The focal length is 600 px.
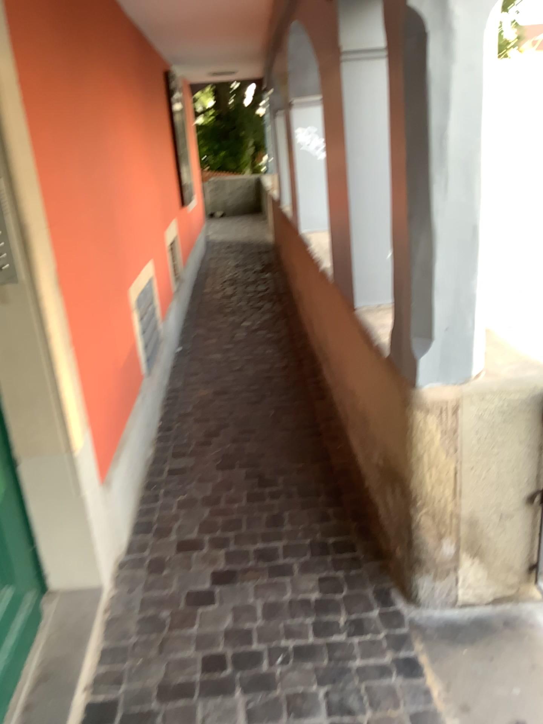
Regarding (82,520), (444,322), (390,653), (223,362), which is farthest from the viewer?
(223,362)

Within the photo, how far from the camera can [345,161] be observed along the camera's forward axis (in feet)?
7.70

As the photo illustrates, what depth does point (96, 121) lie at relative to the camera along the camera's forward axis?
2.65m

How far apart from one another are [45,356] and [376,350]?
3.49 feet

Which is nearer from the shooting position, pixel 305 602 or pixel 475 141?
pixel 475 141

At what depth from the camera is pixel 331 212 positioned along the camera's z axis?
96.2 inches

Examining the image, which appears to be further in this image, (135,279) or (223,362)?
(223,362)

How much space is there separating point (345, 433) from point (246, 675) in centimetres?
125

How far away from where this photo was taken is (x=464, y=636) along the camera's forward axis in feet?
5.93

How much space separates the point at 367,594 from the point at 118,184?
2254 mm

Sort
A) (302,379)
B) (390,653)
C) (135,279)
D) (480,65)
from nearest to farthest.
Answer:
(480,65)
(390,653)
(135,279)
(302,379)

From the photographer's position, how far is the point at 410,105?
1.46 meters

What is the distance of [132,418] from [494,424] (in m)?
1.65

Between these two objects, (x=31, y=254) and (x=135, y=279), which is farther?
(x=135, y=279)

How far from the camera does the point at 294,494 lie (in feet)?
8.41

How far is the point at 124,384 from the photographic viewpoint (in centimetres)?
276

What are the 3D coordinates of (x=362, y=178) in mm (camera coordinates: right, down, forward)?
(347, -705, 2328)

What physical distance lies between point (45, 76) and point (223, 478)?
1724 millimetres

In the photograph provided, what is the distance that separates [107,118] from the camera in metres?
2.89

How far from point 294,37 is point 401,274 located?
2.92 metres

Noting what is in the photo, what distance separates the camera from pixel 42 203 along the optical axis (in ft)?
5.75

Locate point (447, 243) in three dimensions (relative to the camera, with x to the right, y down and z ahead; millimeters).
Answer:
(447, -299, 1539)

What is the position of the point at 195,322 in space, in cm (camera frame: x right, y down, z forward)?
(-64, -31, 499)
